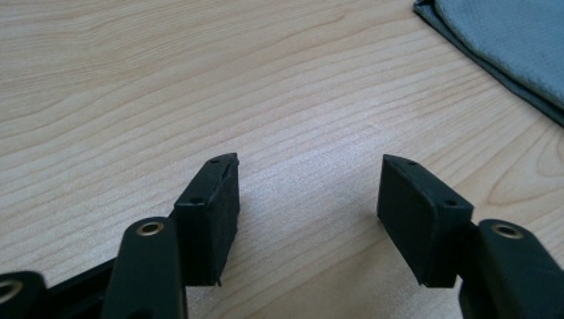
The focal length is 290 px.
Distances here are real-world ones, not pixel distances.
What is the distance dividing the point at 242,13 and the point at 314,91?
0.238 feet

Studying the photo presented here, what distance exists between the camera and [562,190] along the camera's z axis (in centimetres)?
11.7

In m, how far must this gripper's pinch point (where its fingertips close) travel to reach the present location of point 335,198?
0.01

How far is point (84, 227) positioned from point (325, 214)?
0.09 m

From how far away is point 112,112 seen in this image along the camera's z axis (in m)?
0.13

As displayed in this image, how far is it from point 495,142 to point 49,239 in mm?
184

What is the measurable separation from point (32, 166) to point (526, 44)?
0.844ft

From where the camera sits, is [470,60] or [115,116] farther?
[470,60]

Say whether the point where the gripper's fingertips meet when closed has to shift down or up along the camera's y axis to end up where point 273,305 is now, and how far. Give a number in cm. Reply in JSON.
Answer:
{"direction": "down", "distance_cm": 4.1}

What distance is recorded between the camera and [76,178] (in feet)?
0.37

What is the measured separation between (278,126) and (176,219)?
2.84 inches

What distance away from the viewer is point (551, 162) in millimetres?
124

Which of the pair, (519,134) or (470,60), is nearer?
(519,134)

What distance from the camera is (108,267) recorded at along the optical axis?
0.06 m

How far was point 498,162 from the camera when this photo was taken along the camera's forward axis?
0.407 ft

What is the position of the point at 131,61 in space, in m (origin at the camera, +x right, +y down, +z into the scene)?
(-0.076, -0.050, 0.146)

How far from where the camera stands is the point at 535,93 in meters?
0.15

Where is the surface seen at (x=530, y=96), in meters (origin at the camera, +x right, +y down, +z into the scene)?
(0.127, -0.032, 0.145)

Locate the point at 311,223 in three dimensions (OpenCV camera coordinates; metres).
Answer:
(0.012, 0.024, 0.107)

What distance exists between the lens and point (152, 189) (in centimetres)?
11.1

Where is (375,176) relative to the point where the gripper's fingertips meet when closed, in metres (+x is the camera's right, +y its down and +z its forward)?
(0.029, 0.000, 0.007)

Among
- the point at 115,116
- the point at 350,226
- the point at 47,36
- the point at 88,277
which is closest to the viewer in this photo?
the point at 88,277

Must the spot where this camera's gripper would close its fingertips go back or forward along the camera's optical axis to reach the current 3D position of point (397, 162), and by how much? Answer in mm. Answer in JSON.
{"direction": "back", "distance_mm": 26}

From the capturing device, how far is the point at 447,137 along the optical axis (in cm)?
13.1

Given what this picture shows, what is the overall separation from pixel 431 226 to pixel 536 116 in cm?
12.1

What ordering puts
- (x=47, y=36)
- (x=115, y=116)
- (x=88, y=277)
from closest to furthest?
(x=88, y=277), (x=115, y=116), (x=47, y=36)
